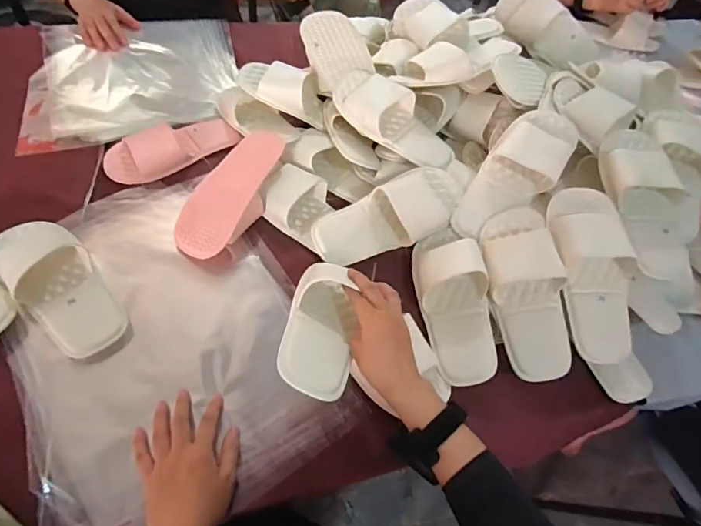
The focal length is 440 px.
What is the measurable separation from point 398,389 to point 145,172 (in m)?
0.51

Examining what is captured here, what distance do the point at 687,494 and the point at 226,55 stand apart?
113.4cm

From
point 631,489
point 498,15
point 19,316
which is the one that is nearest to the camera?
point 19,316

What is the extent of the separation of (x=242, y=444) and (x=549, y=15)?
89.0 cm

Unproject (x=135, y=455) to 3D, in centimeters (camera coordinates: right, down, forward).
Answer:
(-22.6, 20.3, 46.4)

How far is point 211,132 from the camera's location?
30.06 inches

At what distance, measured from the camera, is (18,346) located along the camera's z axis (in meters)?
0.53

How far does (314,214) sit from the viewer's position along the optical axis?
2.250 ft

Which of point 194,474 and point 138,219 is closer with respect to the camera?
point 194,474

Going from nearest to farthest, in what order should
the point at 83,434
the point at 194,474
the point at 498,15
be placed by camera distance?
the point at 194,474 < the point at 83,434 < the point at 498,15

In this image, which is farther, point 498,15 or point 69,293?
point 498,15

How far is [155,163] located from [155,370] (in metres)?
0.33

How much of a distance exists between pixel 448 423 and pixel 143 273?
1.461ft

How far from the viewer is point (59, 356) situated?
1.744 ft

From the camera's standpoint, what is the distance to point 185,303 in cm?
59.7

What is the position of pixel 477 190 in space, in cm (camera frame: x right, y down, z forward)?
(18.8, -10.7, 64.8)

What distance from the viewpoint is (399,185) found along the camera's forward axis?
24.65 inches

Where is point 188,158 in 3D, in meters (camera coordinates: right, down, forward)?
(-0.266, -0.172, 0.727)

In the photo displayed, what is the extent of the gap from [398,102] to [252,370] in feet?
1.58

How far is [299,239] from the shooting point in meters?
0.66

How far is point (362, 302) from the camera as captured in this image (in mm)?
494

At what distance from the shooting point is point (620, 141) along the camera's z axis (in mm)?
620

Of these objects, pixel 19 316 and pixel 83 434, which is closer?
pixel 83 434
